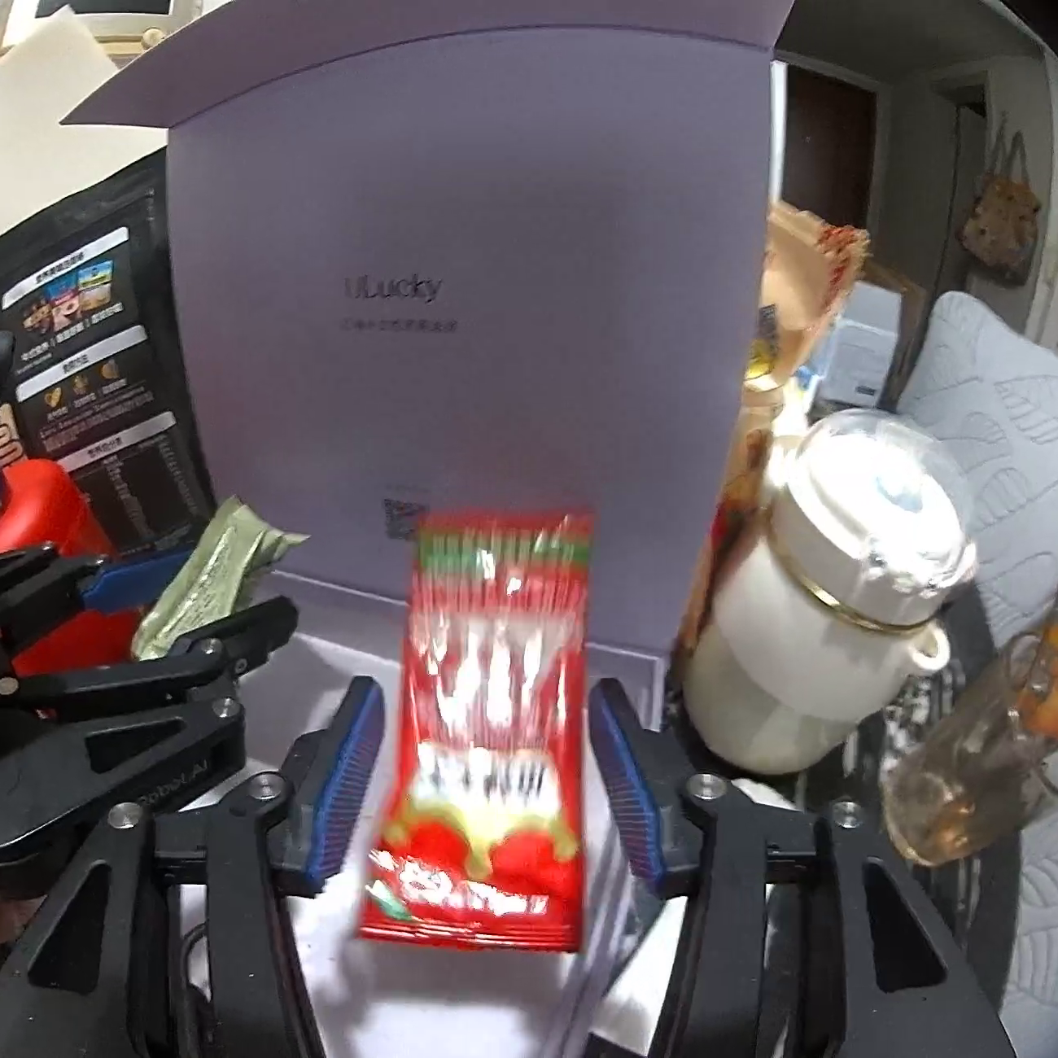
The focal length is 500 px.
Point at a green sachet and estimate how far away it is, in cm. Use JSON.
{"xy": [212, 579], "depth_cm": 16.3}
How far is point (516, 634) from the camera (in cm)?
12.1
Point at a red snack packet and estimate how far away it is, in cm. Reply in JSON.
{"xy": [489, 717], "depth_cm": 10.8}
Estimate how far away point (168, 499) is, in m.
0.234
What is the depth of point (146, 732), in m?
0.087
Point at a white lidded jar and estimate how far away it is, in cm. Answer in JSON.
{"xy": [839, 603], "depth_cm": 13.0}
